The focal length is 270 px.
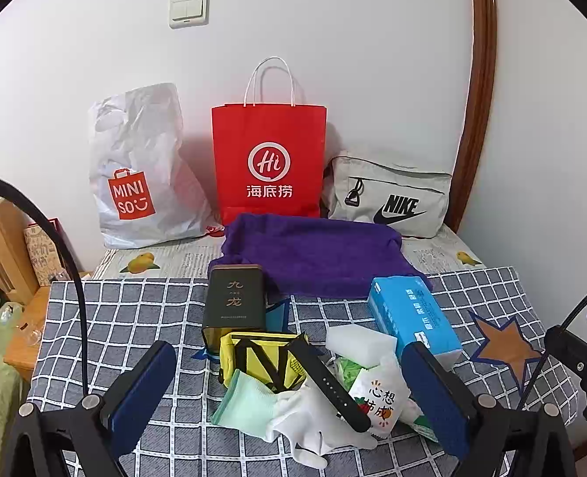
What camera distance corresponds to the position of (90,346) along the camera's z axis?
0.982ft

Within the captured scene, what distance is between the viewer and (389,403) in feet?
0.782

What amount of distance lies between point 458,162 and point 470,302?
519 mm

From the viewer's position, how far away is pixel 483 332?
372 mm

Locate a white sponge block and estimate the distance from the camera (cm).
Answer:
[360,341], 29.3 cm

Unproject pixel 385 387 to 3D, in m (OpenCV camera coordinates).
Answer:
(0.103, 0.160, 0.251)

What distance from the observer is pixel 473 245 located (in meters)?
0.745

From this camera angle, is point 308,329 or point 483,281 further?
point 483,281

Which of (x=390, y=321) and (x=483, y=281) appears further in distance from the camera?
(x=483, y=281)

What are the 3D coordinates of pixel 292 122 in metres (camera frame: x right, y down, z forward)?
(-0.001, -0.231, 0.502)

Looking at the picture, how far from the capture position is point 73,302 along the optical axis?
0.358m

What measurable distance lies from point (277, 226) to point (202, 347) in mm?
319

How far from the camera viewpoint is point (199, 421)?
23.8cm

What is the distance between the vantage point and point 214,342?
0.313 m

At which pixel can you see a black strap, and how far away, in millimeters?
(330,390), 253 millimeters

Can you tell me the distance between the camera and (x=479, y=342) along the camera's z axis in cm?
34.9

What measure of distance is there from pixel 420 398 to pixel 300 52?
67.3 centimetres

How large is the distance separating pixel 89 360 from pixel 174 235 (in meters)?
0.308

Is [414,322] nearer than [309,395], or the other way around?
[309,395]
